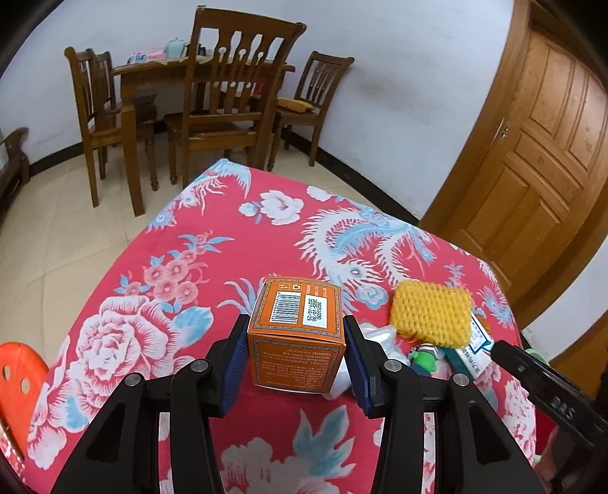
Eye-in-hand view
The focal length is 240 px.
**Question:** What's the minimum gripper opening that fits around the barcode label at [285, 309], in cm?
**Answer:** 1.3 cm

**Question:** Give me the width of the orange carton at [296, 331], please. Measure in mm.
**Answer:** 43 mm

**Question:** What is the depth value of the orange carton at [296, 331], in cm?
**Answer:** 9.9 cm

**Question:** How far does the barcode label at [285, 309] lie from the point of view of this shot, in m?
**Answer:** 0.109 m

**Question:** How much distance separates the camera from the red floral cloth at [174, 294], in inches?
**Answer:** 7.0 in

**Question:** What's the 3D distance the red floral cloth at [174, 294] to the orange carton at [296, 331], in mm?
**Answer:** 130 mm

